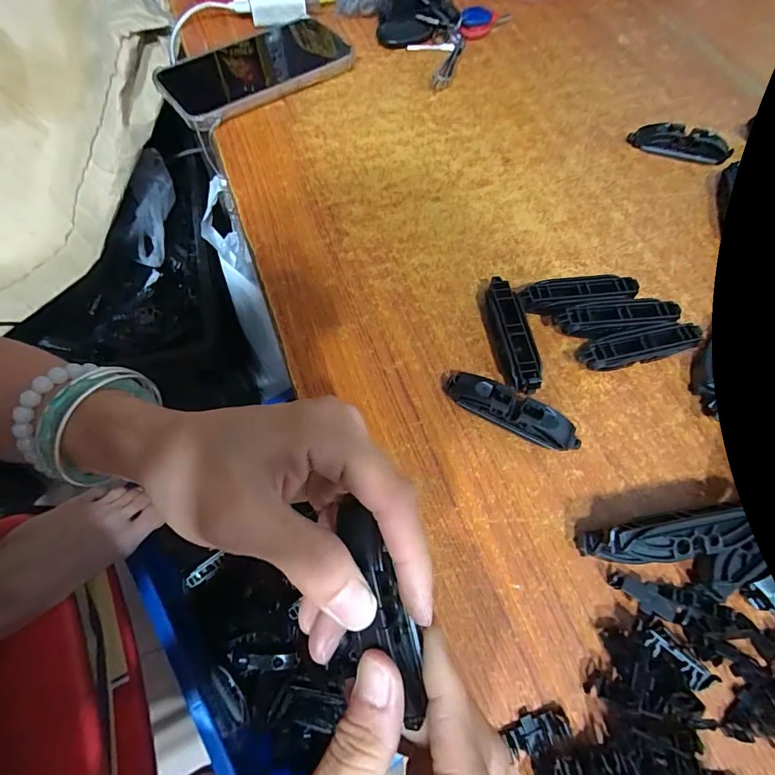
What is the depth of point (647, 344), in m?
0.255
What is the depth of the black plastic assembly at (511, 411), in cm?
24.3
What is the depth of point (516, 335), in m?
0.255
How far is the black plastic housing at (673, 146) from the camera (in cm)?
35.7
